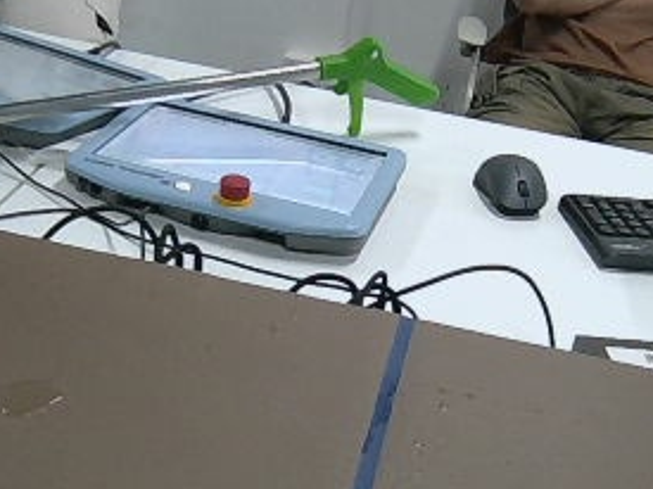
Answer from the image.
Which is the more distant of point [609, 186] and point [115, 399]? Reply in plain English. Ranking point [609, 186] and point [115, 399] by depth, the farther comes out as point [609, 186].
How far from the camera would you say point [566, 98] is? Reply in plain English. Point [566, 98] is at a depth of 2.04 meters.
So how far is point [559, 105] from point [302, 174]? Reply in plain English. From point [559, 105] to point [302, 174] it is 1.06 meters.
From the camera's point of view, is point [504, 3] or point [473, 202] farther away? Reply in plain English. Of point [473, 202] and point [504, 3], the one with the larger depth is point [504, 3].
Checking: how far is point [559, 105] from my camera right now? Reply in plain English. Point [559, 105] has a depth from the camera of 2.04 meters.
Give me the depth of point [302, 174]. Reply in plain English. The depth of point [302, 174] is 1.09 meters.
How far apart, point to point, are point [115, 399] and point [566, 98]? Reply in plain English. The real-world distance between point [115, 399] and point [566, 98] is approximately 1.58 meters.
